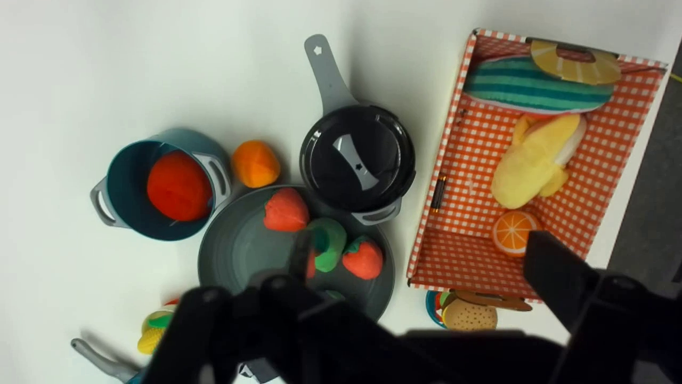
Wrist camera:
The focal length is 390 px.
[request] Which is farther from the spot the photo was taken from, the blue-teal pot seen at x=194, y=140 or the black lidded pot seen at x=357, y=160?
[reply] the blue-teal pot
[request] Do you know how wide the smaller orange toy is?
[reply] 52 millimetres
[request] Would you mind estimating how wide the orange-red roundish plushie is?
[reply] 78 millimetres
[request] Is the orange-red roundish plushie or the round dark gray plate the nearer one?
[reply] the orange-red roundish plushie
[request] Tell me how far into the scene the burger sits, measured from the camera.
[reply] 475 millimetres
